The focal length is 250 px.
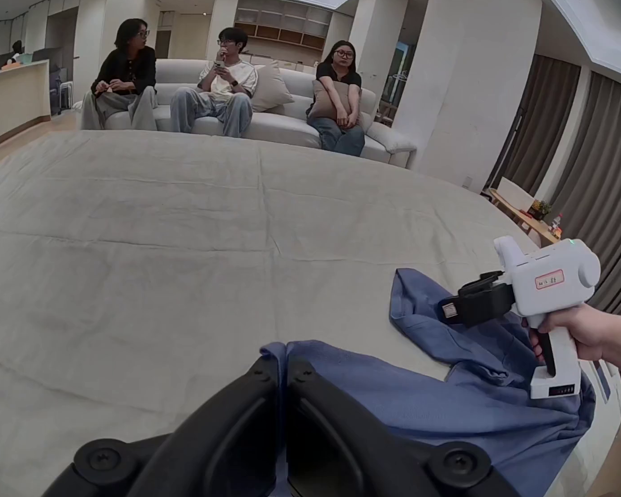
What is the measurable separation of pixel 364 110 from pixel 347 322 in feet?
7.58

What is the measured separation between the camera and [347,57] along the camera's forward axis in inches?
64.47

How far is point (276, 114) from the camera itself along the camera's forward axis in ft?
5.98

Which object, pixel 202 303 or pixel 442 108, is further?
pixel 442 108

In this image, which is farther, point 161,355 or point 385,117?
point 385,117

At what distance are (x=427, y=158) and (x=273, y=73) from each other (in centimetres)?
138.0

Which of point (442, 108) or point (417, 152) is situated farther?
point (417, 152)

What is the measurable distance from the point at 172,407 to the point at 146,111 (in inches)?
72.32

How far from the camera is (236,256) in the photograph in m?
0.32

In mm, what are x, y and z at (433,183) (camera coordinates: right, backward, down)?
(494, -925, -254)

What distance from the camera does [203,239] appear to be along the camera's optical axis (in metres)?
0.33

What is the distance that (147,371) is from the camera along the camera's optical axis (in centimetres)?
17.9

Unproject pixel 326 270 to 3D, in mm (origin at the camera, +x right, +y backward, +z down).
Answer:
(22, -351, 30)

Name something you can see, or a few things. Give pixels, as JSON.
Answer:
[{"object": "shirt", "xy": [413, 405]}]

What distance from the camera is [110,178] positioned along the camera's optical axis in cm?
39.7

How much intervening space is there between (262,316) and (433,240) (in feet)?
1.36

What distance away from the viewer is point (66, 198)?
314 mm

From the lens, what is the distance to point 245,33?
1.48 metres
